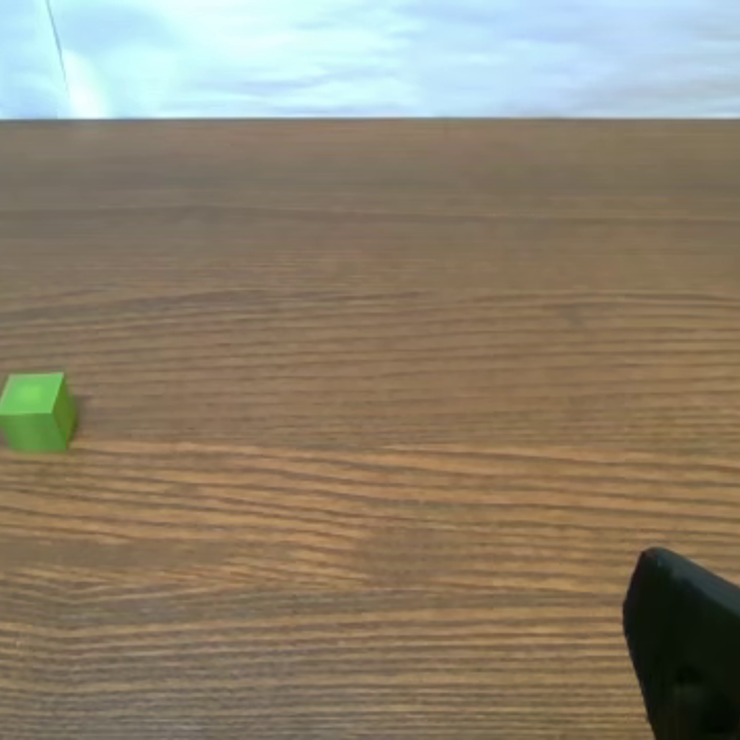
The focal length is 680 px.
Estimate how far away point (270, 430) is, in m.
0.326
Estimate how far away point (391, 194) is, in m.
0.497
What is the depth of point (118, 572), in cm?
26.9
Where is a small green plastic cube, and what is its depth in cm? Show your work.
Pixel: (38, 410)
Opposite edges: (35, 375), (35, 451)
Size in pixels = 451 - 375 = 76 px
True size ≈ 3.6 cm
Distance = focal length × true size / size in pixels = 680 × 3.6 / 76 = 32.2 cm
